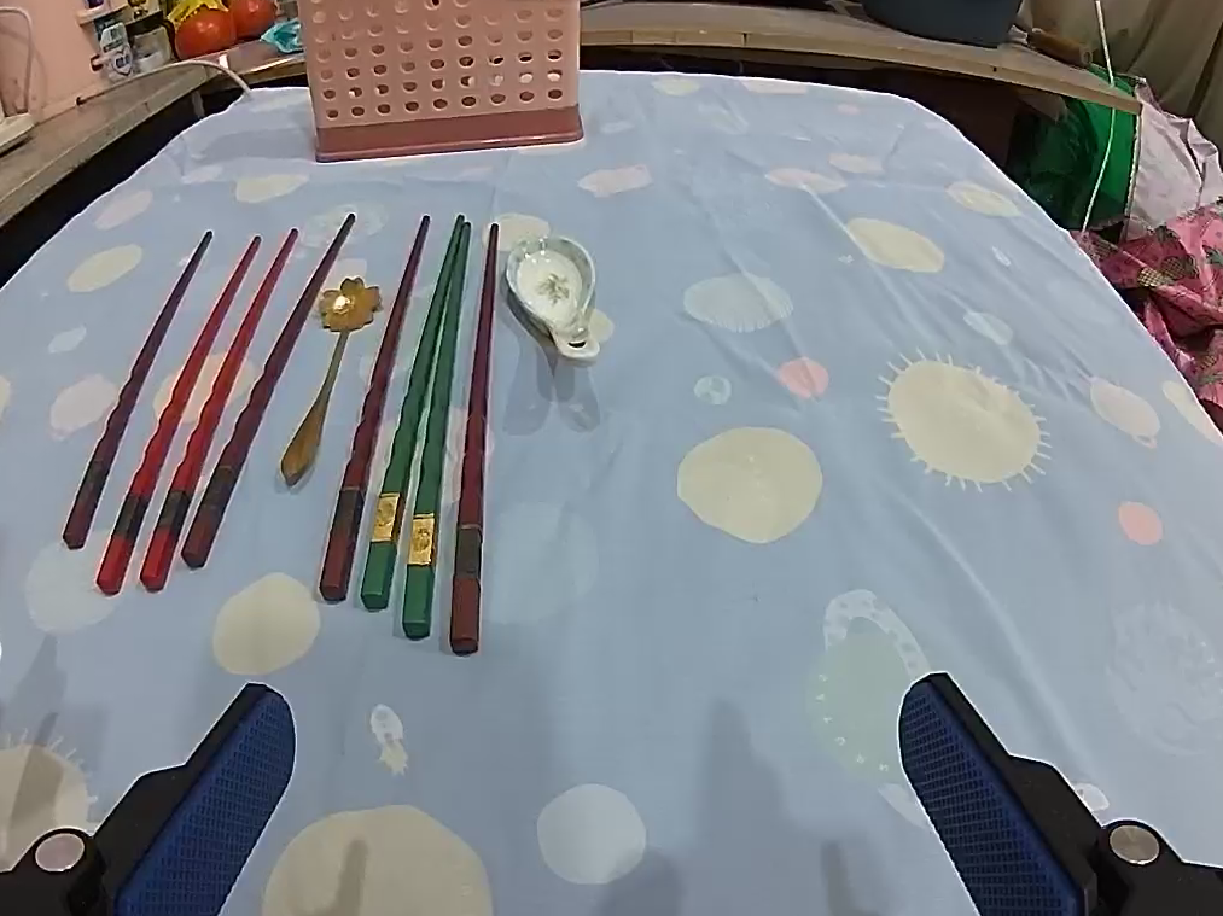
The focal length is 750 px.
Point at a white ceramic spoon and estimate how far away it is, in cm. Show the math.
Location: (554, 285)
Edges: (507, 302), (594, 297)
Size in pixels = √((594 - 507)² + (302 - 297)²) = 87 px
Actual size ≈ 3.7 cm
Distance from the camera = focal length × actual size / size in pixels = 750 × 3.7 / 87 = 31.9 cm
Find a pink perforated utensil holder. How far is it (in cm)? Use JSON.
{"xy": [446, 46], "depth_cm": 40.8}
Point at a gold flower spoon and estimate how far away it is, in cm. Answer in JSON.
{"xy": [331, 369], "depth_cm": 28.2}
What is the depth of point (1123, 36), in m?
0.91
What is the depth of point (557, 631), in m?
0.20
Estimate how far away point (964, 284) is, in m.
0.33
